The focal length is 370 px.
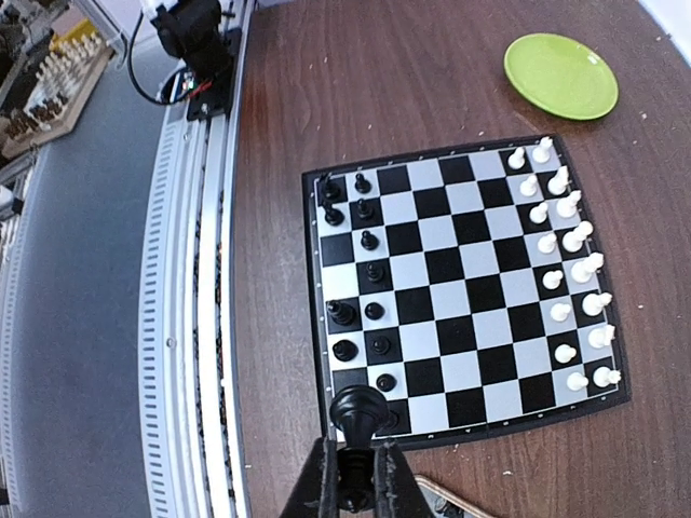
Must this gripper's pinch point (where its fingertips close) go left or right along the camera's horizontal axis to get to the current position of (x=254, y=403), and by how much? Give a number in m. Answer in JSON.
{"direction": "left", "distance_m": 0.096}

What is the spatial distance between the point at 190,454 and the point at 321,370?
178mm

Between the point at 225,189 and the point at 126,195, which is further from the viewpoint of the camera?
the point at 126,195

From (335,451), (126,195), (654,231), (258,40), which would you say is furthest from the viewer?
(258,40)

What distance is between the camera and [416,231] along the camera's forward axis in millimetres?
335

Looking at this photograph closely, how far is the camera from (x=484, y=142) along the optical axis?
1.149 feet

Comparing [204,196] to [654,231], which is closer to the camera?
[654,231]

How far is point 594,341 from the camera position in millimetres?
267

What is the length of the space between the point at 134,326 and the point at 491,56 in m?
0.558

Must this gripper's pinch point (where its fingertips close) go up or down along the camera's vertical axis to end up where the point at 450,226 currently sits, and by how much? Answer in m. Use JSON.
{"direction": "up", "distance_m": 0.082}

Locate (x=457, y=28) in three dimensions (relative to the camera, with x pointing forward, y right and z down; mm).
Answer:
(432, 149, -319)

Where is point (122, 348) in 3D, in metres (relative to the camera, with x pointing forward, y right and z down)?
(0.372, -0.274, 0.110)

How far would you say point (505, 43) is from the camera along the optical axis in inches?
16.12

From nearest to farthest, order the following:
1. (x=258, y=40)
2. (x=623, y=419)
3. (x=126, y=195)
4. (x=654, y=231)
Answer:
(x=623, y=419)
(x=654, y=231)
(x=126, y=195)
(x=258, y=40)

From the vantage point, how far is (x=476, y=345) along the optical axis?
11.54 inches

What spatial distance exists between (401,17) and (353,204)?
0.324 metres

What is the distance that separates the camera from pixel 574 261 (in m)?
0.295

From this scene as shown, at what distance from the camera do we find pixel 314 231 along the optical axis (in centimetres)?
35.4

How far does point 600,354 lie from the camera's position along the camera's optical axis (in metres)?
0.265

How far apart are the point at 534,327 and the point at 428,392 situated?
108 millimetres

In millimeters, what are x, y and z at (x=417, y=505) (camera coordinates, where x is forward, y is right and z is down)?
(60, 13, 49)

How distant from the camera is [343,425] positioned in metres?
0.103

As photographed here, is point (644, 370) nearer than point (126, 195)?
Yes

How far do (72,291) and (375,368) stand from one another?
17.03 inches

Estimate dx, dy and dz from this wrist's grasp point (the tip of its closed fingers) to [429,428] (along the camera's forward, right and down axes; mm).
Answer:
(187, 64, 90)

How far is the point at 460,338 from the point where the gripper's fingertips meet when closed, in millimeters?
225

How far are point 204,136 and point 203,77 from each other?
0.101 meters
